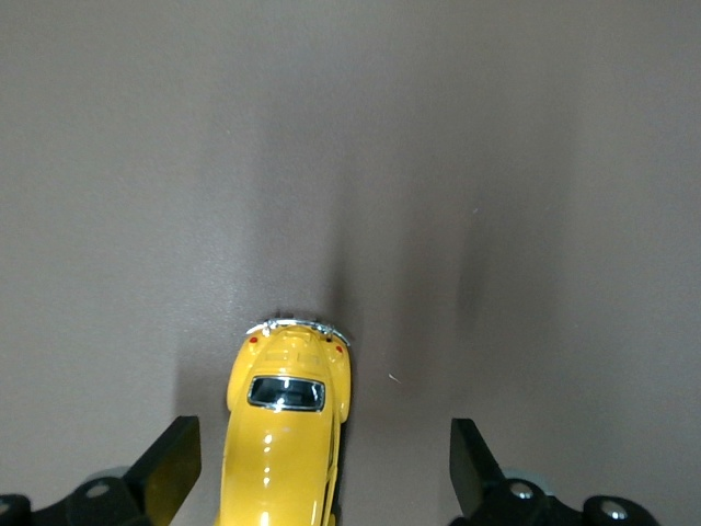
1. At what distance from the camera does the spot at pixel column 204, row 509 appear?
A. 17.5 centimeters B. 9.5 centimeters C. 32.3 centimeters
A
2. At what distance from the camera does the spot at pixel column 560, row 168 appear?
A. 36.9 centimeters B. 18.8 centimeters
B
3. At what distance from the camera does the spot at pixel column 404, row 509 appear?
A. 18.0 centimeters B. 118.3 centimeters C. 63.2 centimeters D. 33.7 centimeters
A
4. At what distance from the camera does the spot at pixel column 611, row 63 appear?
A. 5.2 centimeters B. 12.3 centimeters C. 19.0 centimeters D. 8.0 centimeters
C
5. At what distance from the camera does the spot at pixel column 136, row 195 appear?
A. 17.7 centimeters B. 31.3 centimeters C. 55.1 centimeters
A
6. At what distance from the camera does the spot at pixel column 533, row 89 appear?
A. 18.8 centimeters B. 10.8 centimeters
A
